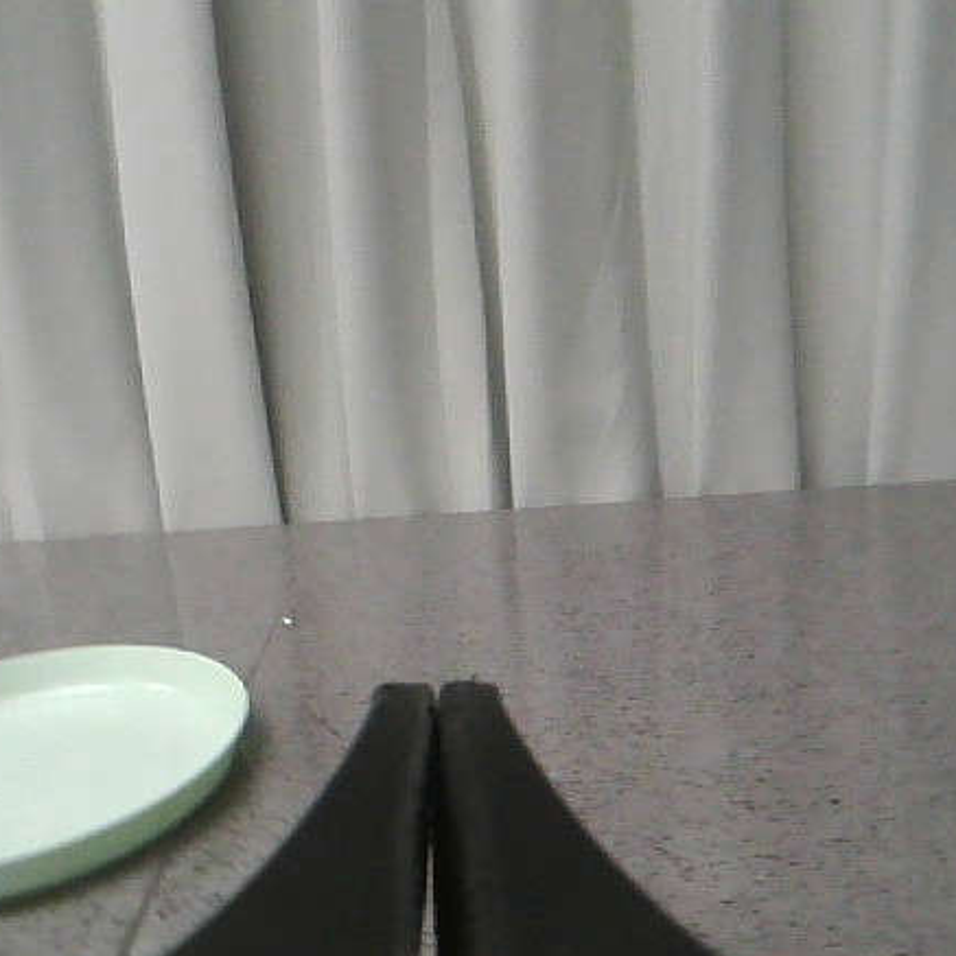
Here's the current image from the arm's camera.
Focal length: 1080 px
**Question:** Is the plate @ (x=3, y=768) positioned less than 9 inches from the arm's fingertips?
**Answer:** No.

